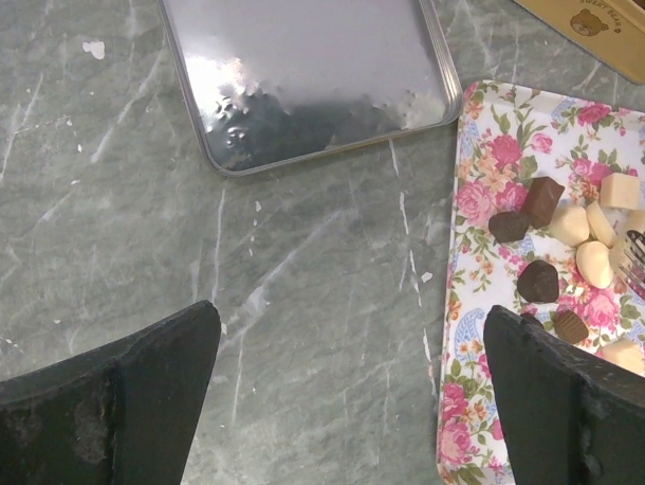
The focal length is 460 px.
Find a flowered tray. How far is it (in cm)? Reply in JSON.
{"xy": [471, 425], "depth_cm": 33.8}
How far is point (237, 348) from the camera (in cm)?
29.7
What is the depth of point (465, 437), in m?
0.337
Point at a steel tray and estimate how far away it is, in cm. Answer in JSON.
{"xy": [311, 74], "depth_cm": 31.3}
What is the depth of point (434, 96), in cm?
33.5
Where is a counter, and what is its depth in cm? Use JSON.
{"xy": [323, 295], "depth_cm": 31.3}
